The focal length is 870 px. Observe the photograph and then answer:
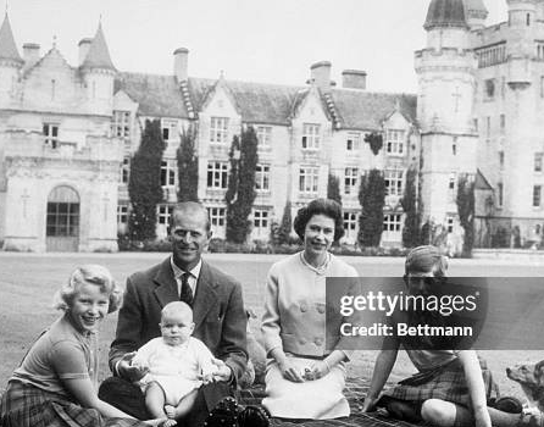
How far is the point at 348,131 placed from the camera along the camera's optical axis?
14.5 meters

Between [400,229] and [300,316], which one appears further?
[400,229]

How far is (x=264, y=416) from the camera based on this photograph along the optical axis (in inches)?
176

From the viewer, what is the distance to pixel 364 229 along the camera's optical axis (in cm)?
1228

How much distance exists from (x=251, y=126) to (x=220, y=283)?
8987 millimetres

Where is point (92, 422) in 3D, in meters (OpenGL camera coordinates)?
(-0.84, -0.98, -4.06)

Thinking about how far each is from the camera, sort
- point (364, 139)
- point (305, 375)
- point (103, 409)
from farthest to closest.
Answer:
1. point (364, 139)
2. point (305, 375)
3. point (103, 409)

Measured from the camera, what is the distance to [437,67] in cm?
1034

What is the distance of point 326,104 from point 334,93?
7.28 feet

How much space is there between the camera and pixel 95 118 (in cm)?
1199

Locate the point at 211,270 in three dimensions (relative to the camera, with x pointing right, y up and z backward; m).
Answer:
(-0.34, -0.32, -4.92)

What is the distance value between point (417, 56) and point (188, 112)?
18.6 ft

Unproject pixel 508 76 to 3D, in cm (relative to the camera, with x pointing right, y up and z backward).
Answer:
(409, 238, -1519)

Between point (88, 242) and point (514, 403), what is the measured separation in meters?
5.79

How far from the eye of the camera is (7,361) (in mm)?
6830

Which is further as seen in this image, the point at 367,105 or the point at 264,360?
the point at 367,105

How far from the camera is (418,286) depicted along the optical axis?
16.6ft

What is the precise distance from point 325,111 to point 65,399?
8017 mm

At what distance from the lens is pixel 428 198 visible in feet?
44.5

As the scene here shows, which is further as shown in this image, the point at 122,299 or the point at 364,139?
the point at 364,139

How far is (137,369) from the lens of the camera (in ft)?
14.6

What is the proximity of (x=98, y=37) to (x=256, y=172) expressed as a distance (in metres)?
6.05

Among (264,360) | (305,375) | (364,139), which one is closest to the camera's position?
(305,375)
